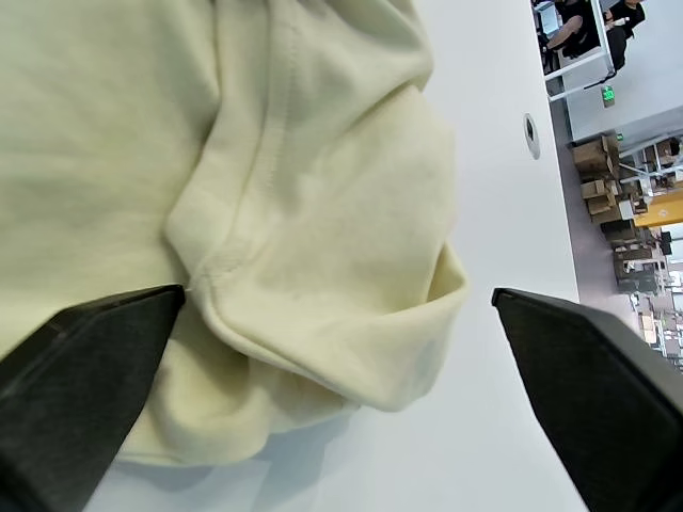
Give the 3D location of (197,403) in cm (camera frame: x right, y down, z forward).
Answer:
(-3.9, 3.5, 8.8)

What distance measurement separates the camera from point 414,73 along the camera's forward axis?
0.484 ft

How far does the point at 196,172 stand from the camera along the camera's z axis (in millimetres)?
101

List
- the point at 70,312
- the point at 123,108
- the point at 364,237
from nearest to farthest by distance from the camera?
the point at 70,312 < the point at 123,108 < the point at 364,237

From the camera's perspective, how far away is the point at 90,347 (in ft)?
0.205

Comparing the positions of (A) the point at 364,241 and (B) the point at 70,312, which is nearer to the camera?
(B) the point at 70,312

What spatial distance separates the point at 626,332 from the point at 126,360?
0.104 meters

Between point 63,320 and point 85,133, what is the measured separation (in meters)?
0.052

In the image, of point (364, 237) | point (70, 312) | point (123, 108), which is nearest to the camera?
point (70, 312)

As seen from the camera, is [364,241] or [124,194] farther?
[364,241]

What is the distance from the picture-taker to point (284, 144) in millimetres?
111

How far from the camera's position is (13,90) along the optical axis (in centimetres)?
7.3

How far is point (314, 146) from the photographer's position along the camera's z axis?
0.119 meters

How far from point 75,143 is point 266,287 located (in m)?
0.060

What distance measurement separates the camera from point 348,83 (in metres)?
0.121

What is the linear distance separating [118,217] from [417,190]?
4.09 inches

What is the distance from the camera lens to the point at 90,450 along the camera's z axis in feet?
0.211

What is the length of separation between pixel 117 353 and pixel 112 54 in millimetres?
80

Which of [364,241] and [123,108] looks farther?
[364,241]

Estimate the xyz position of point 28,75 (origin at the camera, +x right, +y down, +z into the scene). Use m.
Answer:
(-0.074, -0.047, 0.075)

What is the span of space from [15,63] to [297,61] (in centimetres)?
7.5

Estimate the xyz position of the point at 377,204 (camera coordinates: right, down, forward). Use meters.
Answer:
(0.014, -0.027, 0.126)

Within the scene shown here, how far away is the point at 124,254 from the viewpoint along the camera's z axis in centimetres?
9.4
